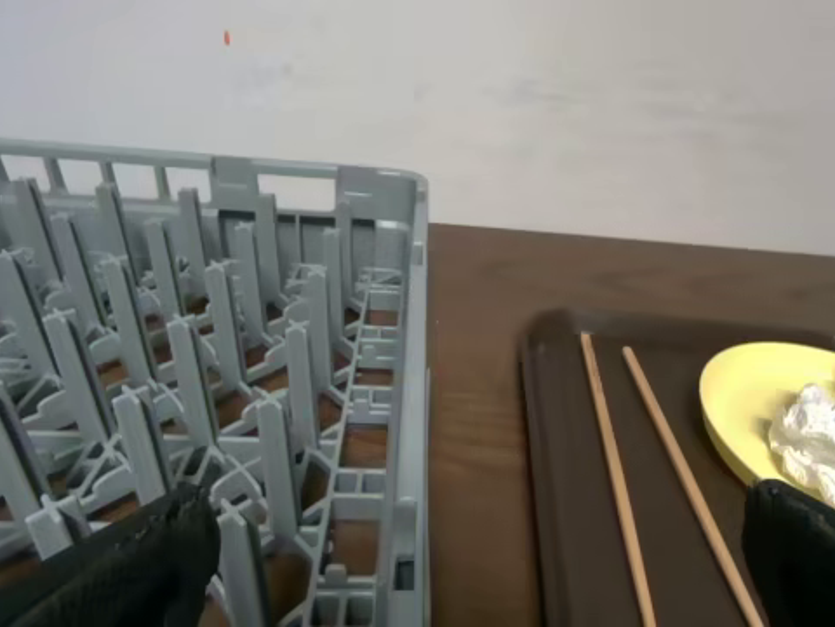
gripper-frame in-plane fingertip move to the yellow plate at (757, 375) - right by 8.1 in and down by 5.8 in
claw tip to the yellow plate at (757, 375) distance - 14.8 in
